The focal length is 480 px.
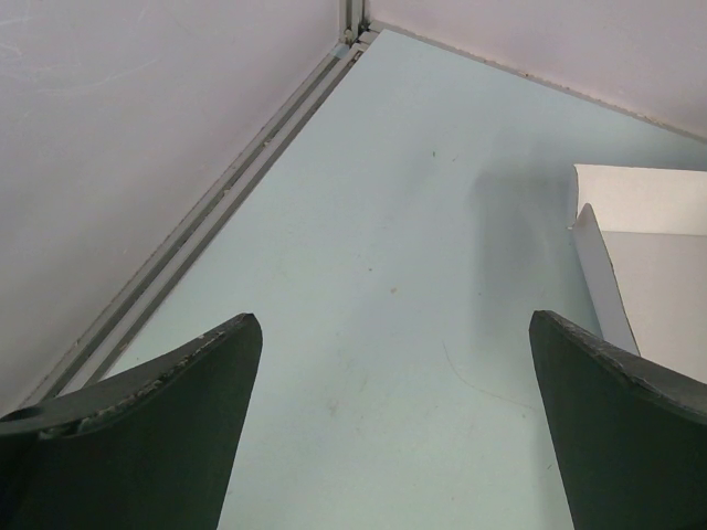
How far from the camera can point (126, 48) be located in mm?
369

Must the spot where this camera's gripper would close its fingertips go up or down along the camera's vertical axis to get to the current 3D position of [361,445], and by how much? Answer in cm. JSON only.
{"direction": "down", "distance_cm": 11.6}

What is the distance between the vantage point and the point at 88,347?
43.9cm

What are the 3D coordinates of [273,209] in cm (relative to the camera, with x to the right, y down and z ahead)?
(-7.6, -5.4, 46.8)

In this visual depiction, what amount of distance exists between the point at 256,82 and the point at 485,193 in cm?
27.9

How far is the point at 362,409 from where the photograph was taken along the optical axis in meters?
0.370

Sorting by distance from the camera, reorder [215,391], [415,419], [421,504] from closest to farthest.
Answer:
[215,391], [421,504], [415,419]

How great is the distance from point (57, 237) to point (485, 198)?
376 millimetres

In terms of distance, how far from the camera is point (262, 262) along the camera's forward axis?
0.436 meters

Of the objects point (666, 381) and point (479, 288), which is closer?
point (666, 381)

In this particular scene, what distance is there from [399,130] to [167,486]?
18.93 inches

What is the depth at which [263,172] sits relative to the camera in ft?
1.620

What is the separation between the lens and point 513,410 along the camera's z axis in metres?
0.368

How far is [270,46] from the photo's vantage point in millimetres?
530

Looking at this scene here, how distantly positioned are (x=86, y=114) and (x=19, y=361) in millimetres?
202

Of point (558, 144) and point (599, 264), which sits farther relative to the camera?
point (558, 144)

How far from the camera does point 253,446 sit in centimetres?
35.6

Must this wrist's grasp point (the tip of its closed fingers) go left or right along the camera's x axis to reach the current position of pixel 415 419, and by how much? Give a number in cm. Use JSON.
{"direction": "right", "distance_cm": 3.6}

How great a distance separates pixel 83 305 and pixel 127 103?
178 mm

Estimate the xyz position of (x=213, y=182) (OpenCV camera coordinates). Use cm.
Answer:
(-15.2, -9.0, 53.8)

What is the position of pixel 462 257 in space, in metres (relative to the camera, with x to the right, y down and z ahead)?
(0.103, -0.007, 0.441)

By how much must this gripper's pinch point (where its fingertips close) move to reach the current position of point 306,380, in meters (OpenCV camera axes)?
(-0.049, 0.072, 0.233)

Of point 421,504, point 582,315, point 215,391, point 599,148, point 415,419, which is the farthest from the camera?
point 599,148

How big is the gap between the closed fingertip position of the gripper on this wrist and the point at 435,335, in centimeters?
26.2

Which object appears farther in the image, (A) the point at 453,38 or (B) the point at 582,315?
(A) the point at 453,38

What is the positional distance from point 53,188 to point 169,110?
121 millimetres

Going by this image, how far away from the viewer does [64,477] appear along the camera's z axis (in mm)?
67
